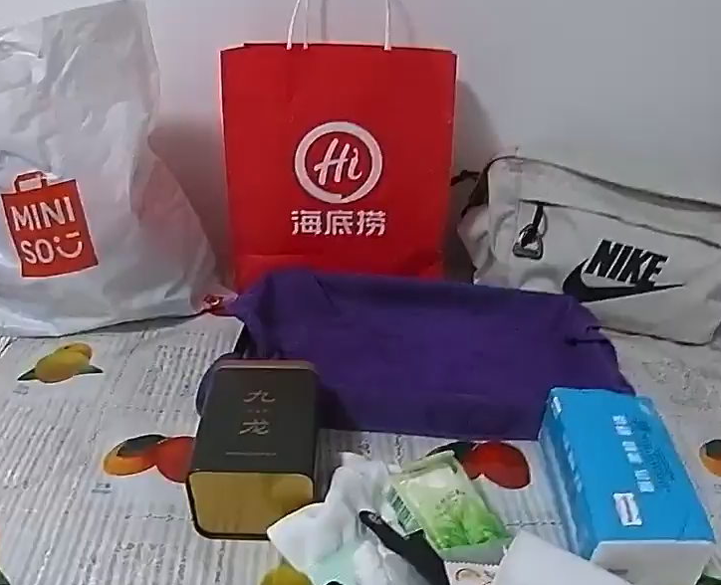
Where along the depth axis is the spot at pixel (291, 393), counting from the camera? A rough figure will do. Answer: 16 inches
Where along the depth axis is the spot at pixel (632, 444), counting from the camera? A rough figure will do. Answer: 15 inches
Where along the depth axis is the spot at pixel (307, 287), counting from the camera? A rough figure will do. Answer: 25 inches
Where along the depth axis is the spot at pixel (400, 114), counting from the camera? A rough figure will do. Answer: 23 inches
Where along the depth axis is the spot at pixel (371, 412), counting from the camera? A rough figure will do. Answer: 18 inches
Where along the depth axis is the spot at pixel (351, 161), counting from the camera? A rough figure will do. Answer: 24 inches
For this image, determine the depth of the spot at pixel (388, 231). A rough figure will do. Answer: 25 inches
